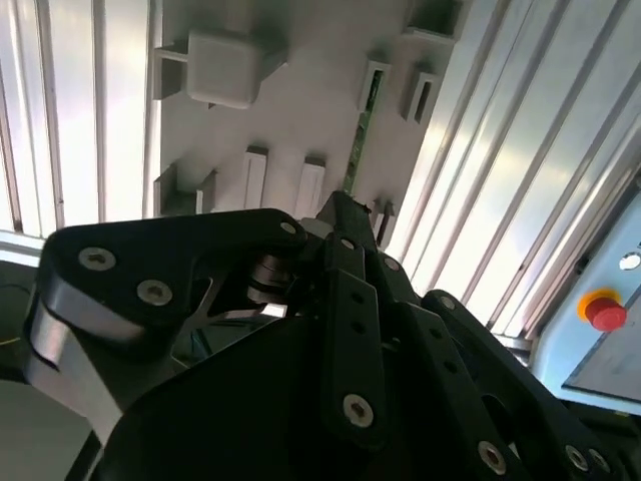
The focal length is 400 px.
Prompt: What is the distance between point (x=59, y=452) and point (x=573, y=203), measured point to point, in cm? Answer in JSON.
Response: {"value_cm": 178.1}

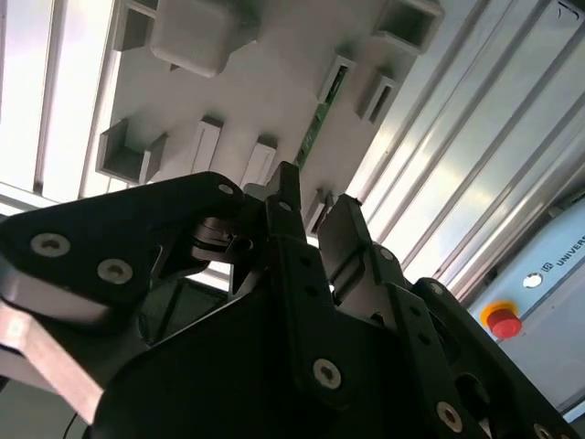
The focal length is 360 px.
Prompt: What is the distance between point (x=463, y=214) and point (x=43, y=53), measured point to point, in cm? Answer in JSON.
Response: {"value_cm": 38.3}

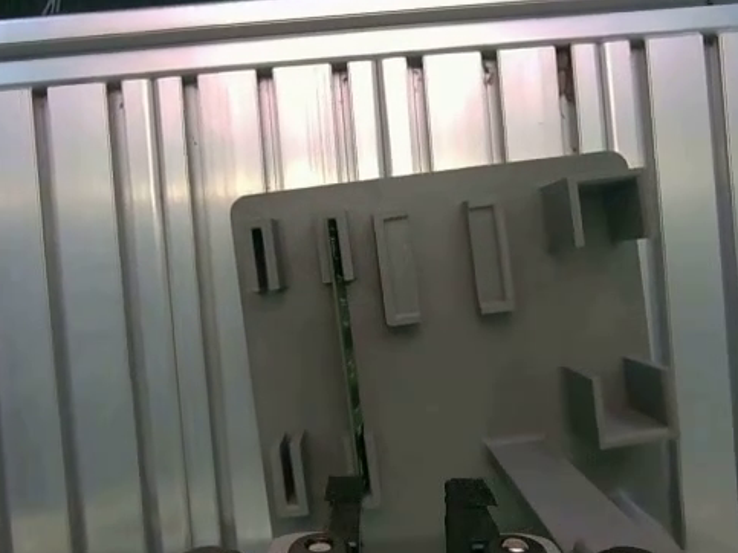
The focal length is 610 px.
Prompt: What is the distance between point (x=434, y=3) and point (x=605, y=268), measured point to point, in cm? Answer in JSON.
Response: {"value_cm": 16.4}

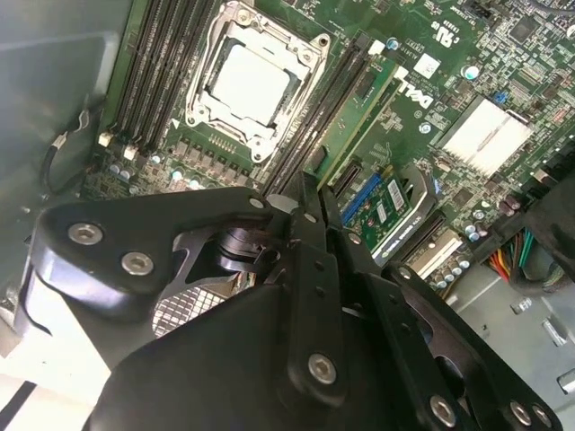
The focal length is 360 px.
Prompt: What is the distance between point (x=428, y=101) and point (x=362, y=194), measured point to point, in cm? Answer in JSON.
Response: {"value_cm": 8.0}

